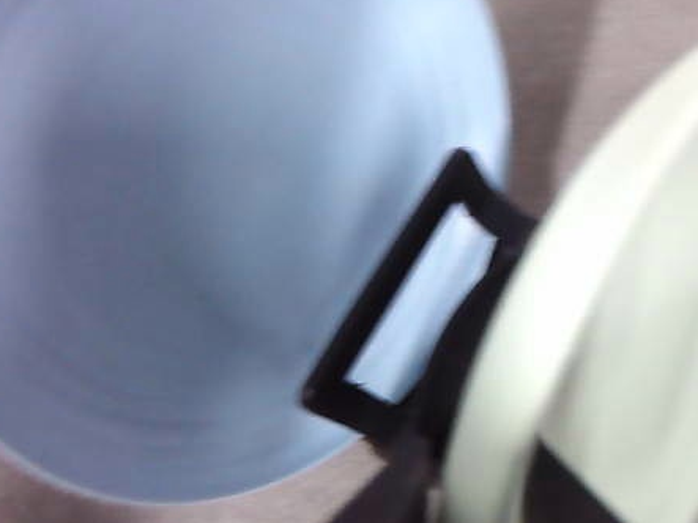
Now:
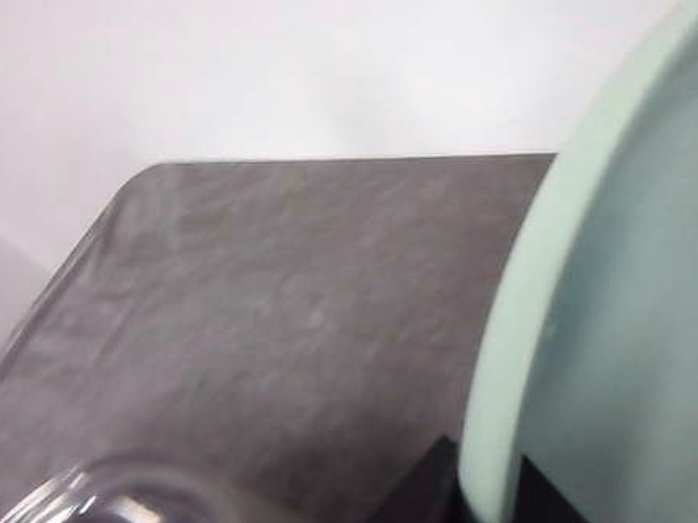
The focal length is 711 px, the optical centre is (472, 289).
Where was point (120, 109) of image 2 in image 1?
out of view
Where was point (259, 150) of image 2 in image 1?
out of view
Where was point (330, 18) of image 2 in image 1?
out of view
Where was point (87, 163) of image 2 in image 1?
out of view
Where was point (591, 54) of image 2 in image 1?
out of view
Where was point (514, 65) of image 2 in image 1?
out of view
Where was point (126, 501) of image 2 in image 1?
out of view
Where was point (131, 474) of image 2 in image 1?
out of view
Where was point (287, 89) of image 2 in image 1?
out of view
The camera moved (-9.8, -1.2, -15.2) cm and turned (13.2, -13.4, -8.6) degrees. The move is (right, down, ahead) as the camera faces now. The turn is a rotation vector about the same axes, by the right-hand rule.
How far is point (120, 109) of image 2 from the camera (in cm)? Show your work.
Match in image 1: out of view, so can't triangulate
Depth ≈ 86.6 cm
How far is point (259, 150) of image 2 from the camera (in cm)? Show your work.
Match in image 1: out of view, so can't triangulate
Depth ≈ 83.8 cm
